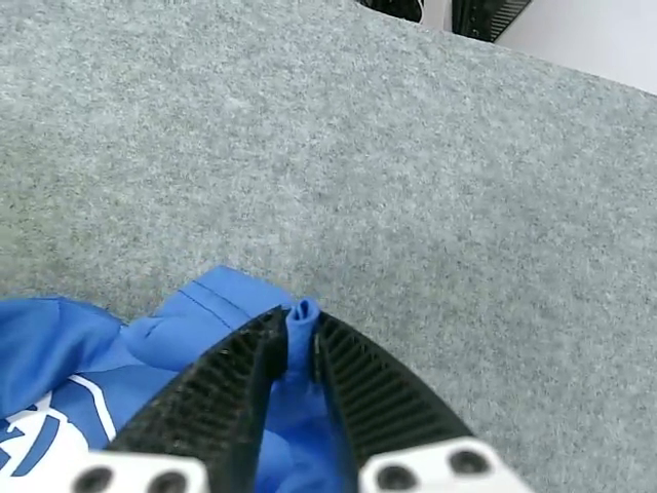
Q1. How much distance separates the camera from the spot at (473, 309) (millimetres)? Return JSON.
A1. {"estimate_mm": 310}

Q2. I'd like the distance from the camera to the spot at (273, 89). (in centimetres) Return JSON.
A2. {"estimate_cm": 31.5}

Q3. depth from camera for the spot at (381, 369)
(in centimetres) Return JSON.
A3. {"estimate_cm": 10.9}

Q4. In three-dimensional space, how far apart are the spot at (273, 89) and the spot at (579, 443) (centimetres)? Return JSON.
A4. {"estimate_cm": 30.7}

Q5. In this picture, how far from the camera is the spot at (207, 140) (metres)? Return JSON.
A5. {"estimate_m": 0.299}

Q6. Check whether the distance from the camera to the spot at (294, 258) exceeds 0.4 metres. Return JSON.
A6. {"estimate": false}

